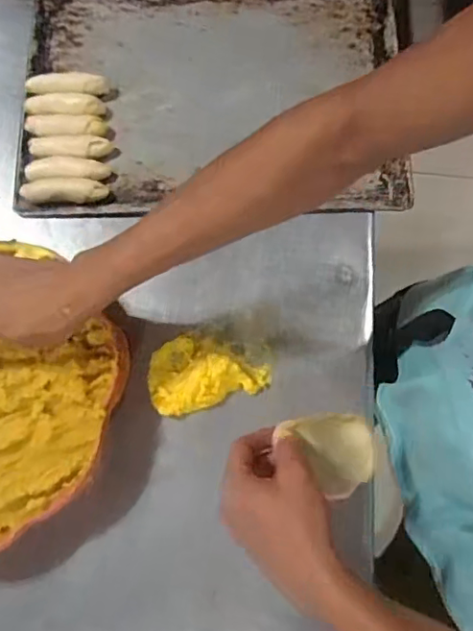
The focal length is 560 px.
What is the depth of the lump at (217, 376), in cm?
57.8
